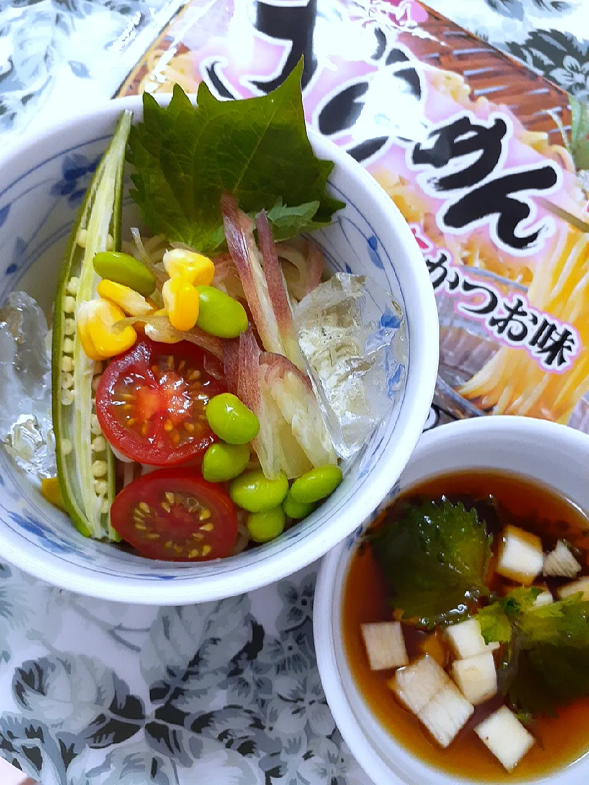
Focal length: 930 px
Question: The yellow corn at pixel (103, 330): how wide, in centimeters?
Answer: 1.1 centimeters.

Question: how long the ice cube at pixel (353, 354) is, in centimeters?
Answer: 4.2 centimeters.

Question: What is the length of the edamame bean at pixel (125, 271) at its widest or tallest, whichever is longer, in centimeters?
Answer: 1.5 centimeters.

Question: Any idea how wide the white vegetable cube at pixel (505, 737) is, in centimeters?
Answer: 1.2 centimeters.

Question: width of the ice cube at pixel (353, 354), in centimeters?
Answer: 2.4 centimeters.

Question: How far apart, point to point, are the white vegetable cube at pixel (505, 737) and the yellow corn at pixel (103, 330), in centimeters?
Answer: 16.5 centimeters.

Question: will need to grip the cherry tomato half at pixel (157, 402), how wide is it
(Unit: centimeters)
Answer: 2.7 centimeters.

